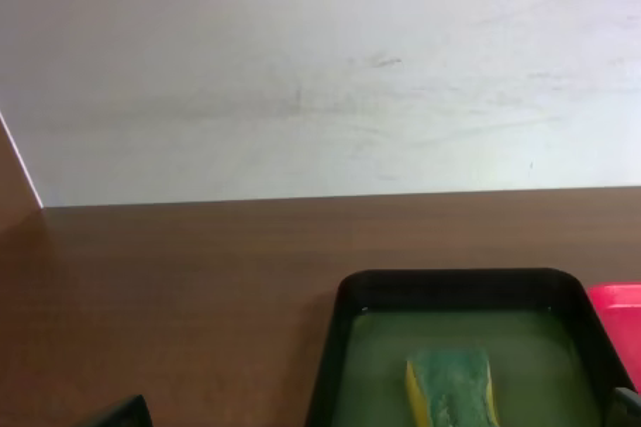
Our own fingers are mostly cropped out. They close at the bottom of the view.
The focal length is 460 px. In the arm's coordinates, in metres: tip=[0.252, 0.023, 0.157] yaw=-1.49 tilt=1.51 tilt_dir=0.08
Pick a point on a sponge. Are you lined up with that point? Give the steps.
Sponge: pixel (462, 423)
Spot straight below the gripper: below the picture
Gap right in the picture ≈ 0.040 m
Gap up in the picture ≈ 0.114 m
Picture right, in the arm's axes = (cos(yaw), sin(yaw)) = (cos(-1.49), sin(-1.49)) = (0.081, -0.997)
Picture up, in the arm's axes = (-sin(yaw), cos(yaw)) = (0.997, 0.081)
Move = gap right × picture right + gap up × picture up = 0.040 × (0.081, -0.997) + 0.114 × (0.997, 0.081) = (0.117, -0.031) m
New position = tip + move = (0.252, 0.023) + (0.117, -0.031) = (0.369, -0.008) m
Distance to move = √(0.117² + (-0.031)²) = 0.121 m
Lined up (within 0.02 m)? 0.121 ≥ 0.02, so no
